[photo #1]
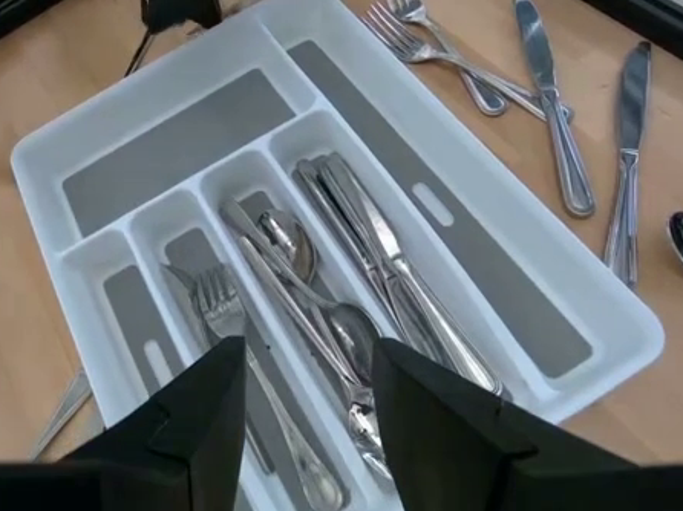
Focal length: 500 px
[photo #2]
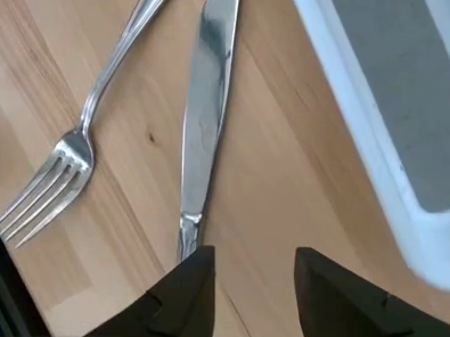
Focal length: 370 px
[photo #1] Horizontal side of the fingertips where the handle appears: right
